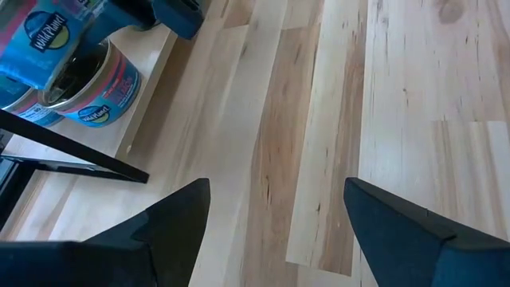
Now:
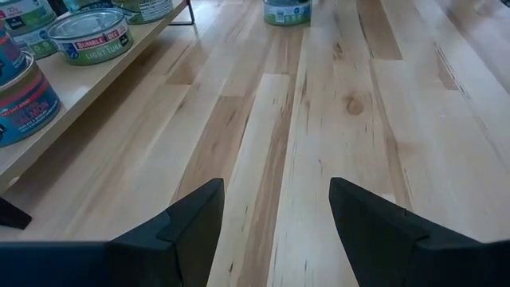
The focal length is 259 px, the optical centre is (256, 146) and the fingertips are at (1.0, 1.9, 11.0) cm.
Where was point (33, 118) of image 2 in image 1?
[125, 94]
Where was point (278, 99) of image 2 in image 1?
[348, 21]
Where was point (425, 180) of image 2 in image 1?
out of view
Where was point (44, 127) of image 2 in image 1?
[135, 98]
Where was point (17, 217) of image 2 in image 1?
[139, 176]
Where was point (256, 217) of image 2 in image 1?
[338, 158]
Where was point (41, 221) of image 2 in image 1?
[156, 176]
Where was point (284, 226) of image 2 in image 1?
[368, 166]
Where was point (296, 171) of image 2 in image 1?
[377, 105]
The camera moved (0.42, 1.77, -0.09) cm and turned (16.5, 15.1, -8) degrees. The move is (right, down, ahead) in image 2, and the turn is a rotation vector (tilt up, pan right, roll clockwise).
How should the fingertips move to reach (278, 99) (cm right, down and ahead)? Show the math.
Match in image 1: (348, 21)
Lens distortion: small, but there's too little parallax to triangulate reliably
Depth ≈ 29.3 cm
Right of the camera = (x - centre x) × depth / focal length = (278 - 256) × 29.3 / 259 = 2.5 cm
Down from the camera = (y - centre y) × depth / focal length = (99 - 146) × 29.3 / 259 = -5.3 cm
From the fingertips = (right, down, depth) - fingertips = (2.5, -5.3, 29.3) - (1.0, 1.9, 11.0) = (1.5, -7.2, 18.3) cm
Between the fingers? no
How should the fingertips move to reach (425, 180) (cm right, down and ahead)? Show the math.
Match in image 1: out of view, so can't triangulate
Depth ≈ 20.4 cm
Right of the camera ≈ 13.5 cm
Down from the camera ≈ 2.8 cm
From the fingertips = (right, down, depth) - fingertips = (13.5, 2.8, 20.4) - (1.0, 1.9, 11.0) = (12.5, 0.9, 9.4) cm
Between the fingers? no
